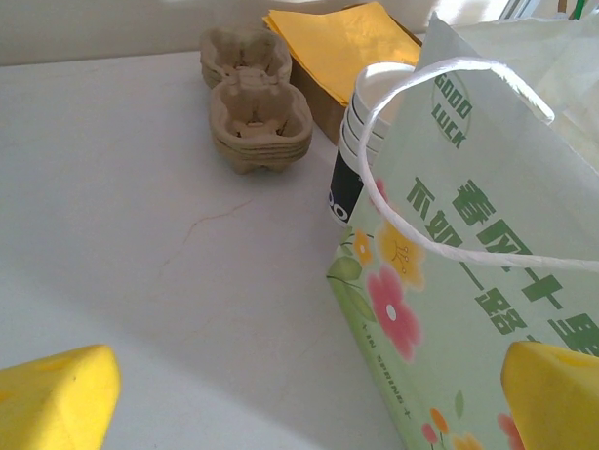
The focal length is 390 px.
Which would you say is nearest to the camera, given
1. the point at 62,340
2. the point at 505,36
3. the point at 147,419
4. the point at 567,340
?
the point at 567,340

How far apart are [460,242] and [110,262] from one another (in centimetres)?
30.5

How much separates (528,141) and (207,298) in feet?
0.939

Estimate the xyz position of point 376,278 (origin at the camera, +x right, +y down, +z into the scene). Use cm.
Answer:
(5.6, 3.9, 28.1)

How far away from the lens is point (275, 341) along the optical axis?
0.338 metres

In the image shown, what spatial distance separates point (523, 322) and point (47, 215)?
401 millimetres

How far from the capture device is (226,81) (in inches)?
16.62

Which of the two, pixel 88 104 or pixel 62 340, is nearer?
pixel 62 340

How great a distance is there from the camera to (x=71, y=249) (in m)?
0.354

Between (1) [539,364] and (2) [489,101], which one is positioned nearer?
(1) [539,364]

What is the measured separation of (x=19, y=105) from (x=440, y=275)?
0.493 m

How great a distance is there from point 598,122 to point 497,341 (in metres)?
0.137

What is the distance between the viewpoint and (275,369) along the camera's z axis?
324 mm

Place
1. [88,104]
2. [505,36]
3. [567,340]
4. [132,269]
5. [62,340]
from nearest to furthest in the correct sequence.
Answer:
[567,340], [505,36], [62,340], [132,269], [88,104]

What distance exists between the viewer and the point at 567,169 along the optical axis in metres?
0.128

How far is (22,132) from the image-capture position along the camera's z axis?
0.420 meters

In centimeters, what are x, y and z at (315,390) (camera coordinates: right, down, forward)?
(1.3, 13.8, 32.0)

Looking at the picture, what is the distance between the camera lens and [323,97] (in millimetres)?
465

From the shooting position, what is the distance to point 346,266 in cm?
32.8

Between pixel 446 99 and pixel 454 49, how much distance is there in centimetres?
2.1

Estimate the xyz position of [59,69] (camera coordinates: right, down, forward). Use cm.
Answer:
(-30.7, -19.8, 48.6)

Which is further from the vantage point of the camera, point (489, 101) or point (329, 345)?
point (329, 345)

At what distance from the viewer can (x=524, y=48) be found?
204 mm
